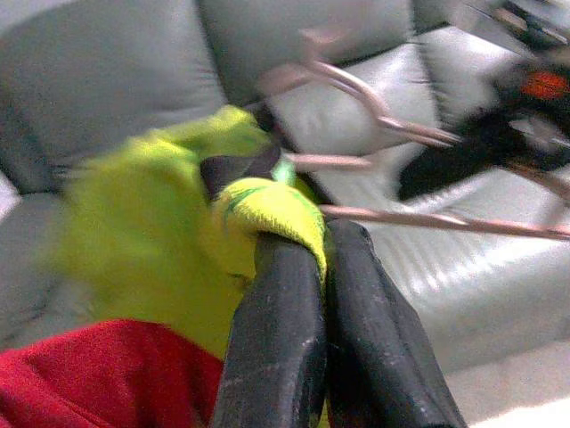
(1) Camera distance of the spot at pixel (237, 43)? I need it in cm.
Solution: 91.9
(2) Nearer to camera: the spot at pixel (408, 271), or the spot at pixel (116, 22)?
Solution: spot at pixel (408, 271)
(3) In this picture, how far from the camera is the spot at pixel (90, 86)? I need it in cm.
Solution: 87.2
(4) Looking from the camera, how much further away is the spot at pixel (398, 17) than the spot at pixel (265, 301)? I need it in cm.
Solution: 86.9
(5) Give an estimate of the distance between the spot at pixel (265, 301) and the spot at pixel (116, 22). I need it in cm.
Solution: 100.7
